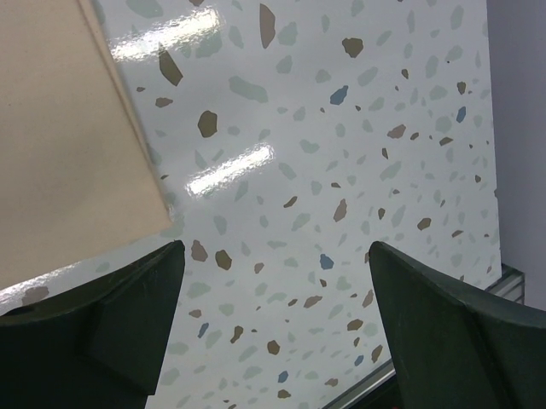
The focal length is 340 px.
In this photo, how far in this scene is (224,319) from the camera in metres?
0.304

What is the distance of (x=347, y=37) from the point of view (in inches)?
10.29

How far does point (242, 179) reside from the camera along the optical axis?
0.873ft

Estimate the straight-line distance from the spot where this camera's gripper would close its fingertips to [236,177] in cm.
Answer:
12.7

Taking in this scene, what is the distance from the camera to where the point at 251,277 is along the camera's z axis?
0.300 meters

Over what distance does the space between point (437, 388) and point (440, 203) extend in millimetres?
314

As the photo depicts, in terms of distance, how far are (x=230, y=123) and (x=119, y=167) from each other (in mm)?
83

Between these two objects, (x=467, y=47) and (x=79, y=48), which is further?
(x=467, y=47)

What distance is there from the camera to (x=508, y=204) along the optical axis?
43.6 cm

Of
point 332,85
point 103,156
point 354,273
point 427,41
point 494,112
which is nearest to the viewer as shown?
point 103,156

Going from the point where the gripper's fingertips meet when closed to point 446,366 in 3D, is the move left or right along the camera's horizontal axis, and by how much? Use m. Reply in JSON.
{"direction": "right", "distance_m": 0.042}

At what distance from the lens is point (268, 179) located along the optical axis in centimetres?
27.5

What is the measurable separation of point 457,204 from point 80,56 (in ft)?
1.237

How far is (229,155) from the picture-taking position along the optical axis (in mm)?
256

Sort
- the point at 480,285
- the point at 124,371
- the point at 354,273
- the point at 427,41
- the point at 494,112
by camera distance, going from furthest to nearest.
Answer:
the point at 480,285 > the point at 494,112 > the point at 354,273 > the point at 427,41 > the point at 124,371

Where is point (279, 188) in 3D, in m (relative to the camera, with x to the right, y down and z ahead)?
(0.000, -0.018, 0.282)

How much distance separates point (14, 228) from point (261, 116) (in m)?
0.183

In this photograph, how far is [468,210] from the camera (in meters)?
0.389

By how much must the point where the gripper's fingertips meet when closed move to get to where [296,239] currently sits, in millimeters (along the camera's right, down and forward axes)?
(16, 9, 156)

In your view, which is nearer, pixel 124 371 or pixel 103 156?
pixel 124 371

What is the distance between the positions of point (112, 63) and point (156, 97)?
0.032 m

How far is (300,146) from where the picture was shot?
27.7 centimetres

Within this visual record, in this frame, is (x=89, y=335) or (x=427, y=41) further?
(x=427, y=41)

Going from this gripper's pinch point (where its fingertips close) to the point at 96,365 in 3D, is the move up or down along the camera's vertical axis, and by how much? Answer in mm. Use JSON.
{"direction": "down", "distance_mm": 19}

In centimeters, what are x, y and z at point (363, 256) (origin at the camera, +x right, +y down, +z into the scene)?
(8.7, 4.9, 34.7)

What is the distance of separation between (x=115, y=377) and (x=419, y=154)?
319 mm

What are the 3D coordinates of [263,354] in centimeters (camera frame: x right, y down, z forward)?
(-1.7, 14.5, 33.6)
